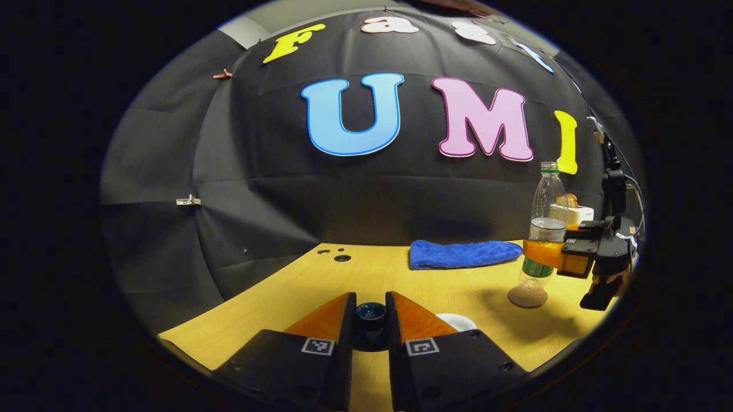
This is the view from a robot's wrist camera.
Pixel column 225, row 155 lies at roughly 0.509 m from the camera.
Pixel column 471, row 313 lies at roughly 0.229 m from the camera.
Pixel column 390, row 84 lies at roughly 0.438 m from the camera.
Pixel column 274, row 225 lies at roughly 0.655 m from the camera.
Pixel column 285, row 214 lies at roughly 0.647 m from the camera.
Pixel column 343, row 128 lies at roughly 0.501 m from the camera.
